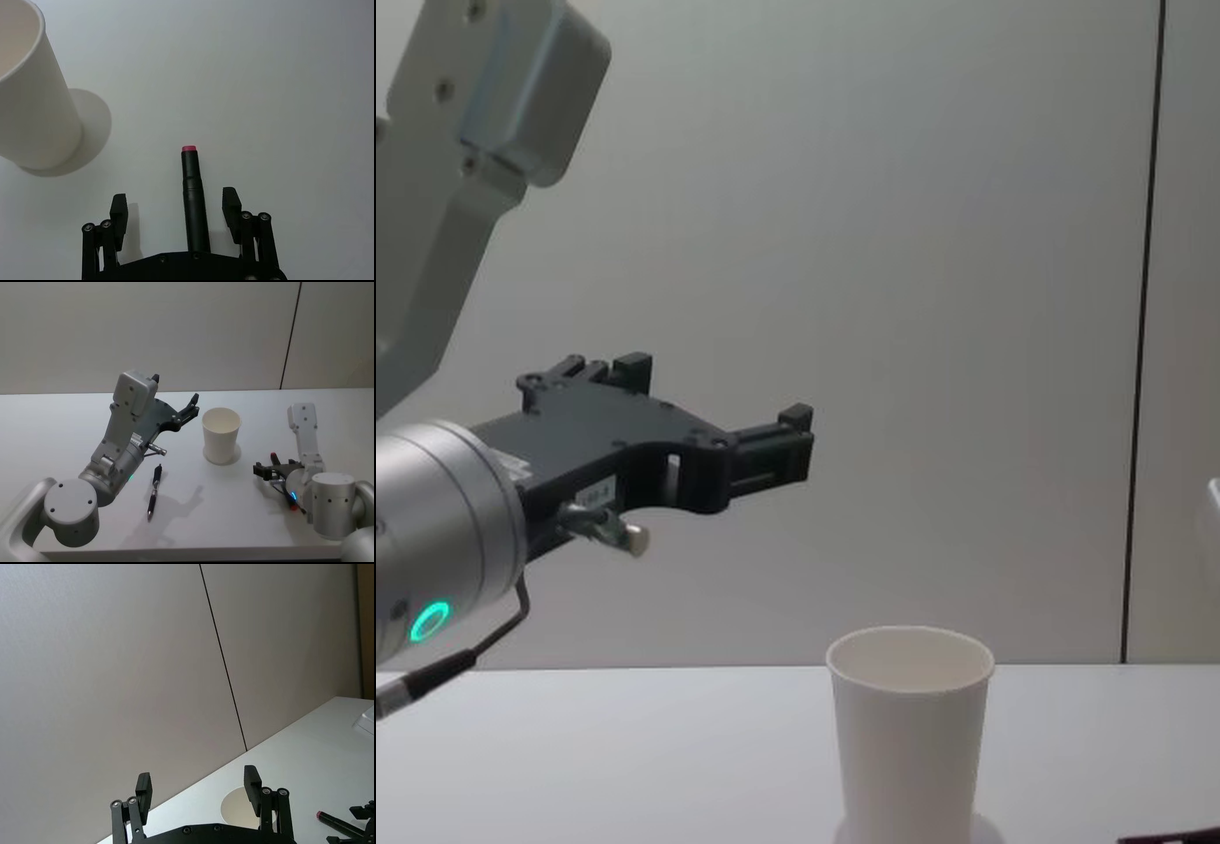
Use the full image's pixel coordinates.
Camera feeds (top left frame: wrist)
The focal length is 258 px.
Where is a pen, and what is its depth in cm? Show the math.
Location: (193, 192)
Edges: (184, 200), (204, 198)
Apparent span = sqrt((204 - 184)^2 + (200 - 198)^2) = 20 px
Actual span: about 1.5 cm
Distance = focal length * actual span / apparent span = 258 * 1.5 / 20 = 19.4 cm
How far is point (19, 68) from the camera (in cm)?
12.6
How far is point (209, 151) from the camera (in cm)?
22.8
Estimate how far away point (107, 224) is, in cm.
14.5
